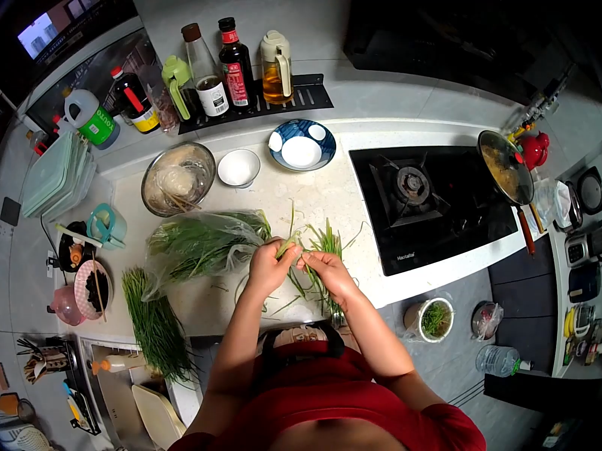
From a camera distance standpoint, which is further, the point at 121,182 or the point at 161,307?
the point at 121,182

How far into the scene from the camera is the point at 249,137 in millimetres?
732

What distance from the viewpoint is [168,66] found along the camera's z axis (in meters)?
0.349

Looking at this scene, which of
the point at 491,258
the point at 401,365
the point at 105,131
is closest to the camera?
the point at 401,365

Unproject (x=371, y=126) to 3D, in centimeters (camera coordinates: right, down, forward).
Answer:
(26.4, -36.3, 77.6)

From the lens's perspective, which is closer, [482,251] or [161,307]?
[161,307]

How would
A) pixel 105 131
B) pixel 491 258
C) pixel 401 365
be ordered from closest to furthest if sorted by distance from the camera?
pixel 401 365 < pixel 105 131 < pixel 491 258

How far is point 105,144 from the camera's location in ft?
1.923

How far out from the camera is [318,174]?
0.743 m

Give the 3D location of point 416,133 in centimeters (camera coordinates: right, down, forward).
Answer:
(49.2, -38.4, 83.1)

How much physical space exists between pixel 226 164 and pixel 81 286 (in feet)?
2.234

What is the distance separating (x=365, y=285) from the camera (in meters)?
0.632

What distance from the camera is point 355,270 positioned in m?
0.644

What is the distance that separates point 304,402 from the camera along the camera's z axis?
0.706 ft

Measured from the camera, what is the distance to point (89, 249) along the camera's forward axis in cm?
61.0

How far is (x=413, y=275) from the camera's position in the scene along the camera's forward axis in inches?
25.40

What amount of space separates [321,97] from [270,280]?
0.476m

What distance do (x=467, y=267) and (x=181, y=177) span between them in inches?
40.59

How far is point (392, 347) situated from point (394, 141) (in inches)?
28.54

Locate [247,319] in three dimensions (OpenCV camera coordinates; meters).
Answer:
(-0.086, 0.155, 0.351)

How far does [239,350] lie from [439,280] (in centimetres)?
63.1

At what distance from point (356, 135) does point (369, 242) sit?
39.3 cm

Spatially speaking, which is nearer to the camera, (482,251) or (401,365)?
(401,365)
